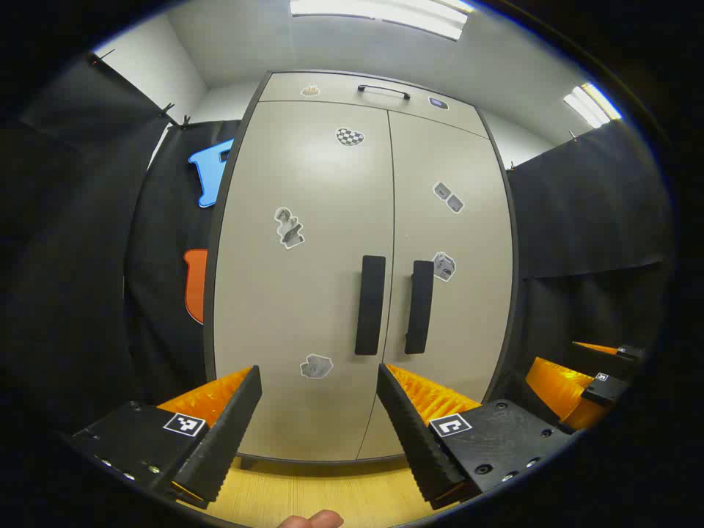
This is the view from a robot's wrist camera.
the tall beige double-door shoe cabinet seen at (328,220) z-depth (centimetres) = 30.8
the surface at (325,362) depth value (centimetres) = 29.2
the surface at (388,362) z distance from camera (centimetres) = 30.9
